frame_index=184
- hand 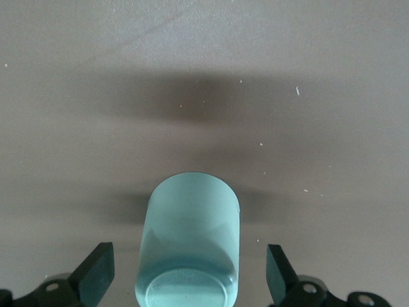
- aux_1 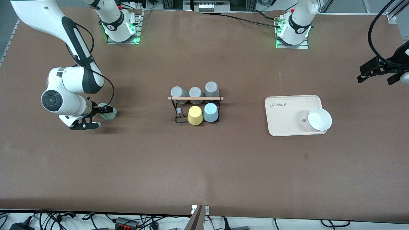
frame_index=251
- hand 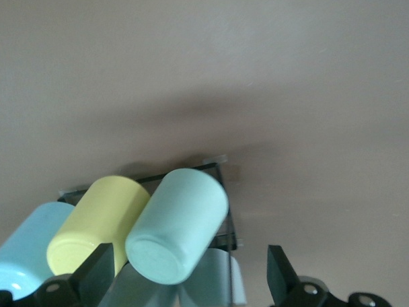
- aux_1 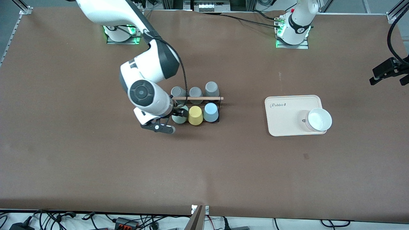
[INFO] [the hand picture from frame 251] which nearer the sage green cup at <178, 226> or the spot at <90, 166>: sage green cup at <178, 226>
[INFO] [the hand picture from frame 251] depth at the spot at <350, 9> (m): 0.28
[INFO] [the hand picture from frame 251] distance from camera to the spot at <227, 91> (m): 0.31
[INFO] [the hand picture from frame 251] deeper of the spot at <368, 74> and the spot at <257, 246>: spot at <257, 246>
